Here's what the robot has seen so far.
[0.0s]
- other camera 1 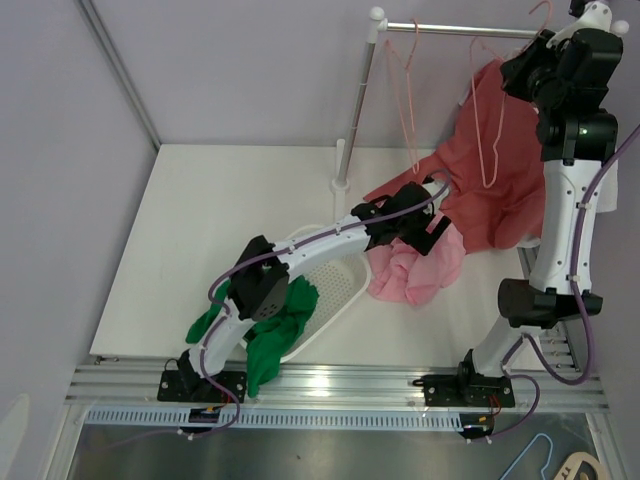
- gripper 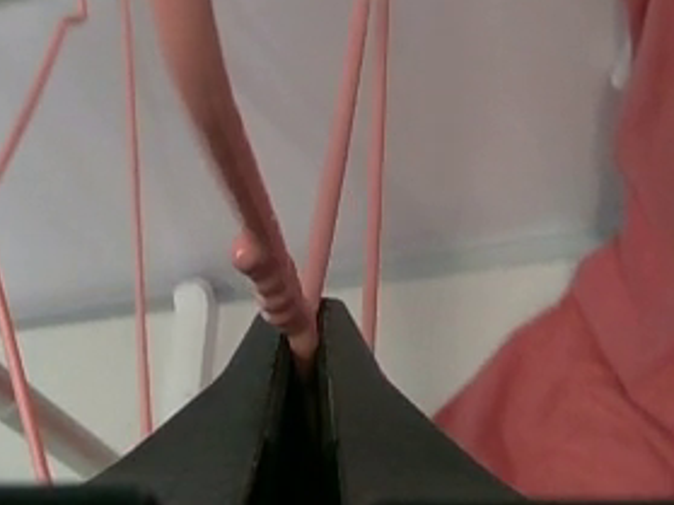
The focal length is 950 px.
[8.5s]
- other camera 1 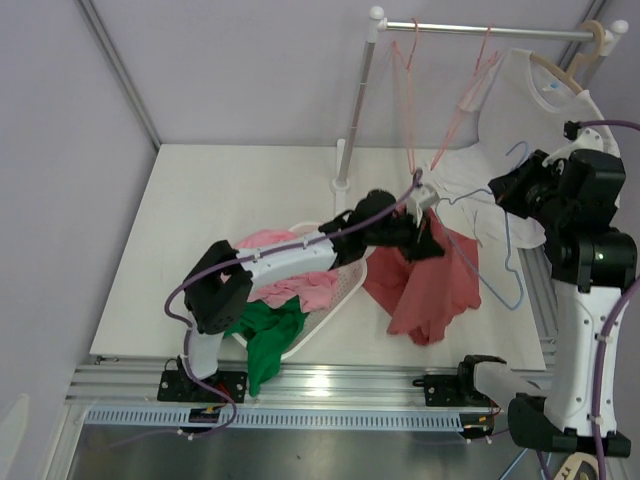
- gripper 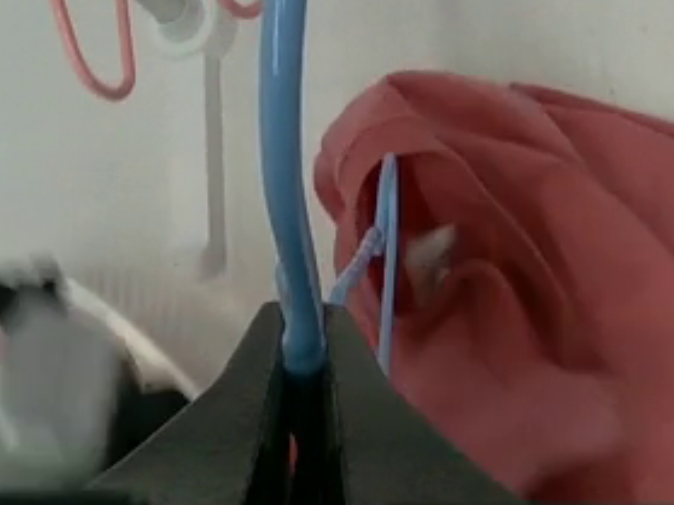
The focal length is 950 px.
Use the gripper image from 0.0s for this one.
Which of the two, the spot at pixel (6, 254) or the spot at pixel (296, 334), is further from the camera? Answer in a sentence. From the camera's viewpoint, the farther of the spot at pixel (6, 254) and the spot at pixel (296, 334) is the spot at pixel (6, 254).
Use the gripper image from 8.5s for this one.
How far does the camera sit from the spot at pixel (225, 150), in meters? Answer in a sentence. Seen from the camera, the spot at pixel (225, 150) lies at a depth of 0.649 m.
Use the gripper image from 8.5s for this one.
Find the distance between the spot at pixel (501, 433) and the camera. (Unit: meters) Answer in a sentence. Relative to the camera, the spot at pixel (501, 433) sits at a depth of 0.455 m.
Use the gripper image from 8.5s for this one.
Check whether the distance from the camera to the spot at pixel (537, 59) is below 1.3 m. yes
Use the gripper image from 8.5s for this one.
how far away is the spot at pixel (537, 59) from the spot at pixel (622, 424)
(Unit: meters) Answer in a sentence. A string stretched from the spot at pixel (622, 424) to the spot at pixel (537, 59) would measure 0.228 m.
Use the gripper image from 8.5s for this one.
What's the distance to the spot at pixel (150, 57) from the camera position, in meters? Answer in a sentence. The range from the camera to the spot at pixel (150, 57) is 0.695 m.
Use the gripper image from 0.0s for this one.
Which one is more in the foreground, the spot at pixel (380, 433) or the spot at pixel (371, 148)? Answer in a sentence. The spot at pixel (380, 433) and the spot at pixel (371, 148) differ in depth, and the closer of them is the spot at pixel (380, 433).
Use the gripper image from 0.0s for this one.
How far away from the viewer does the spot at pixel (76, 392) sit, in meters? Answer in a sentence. The distance between the lens and the spot at pixel (76, 392) is 0.786 m.
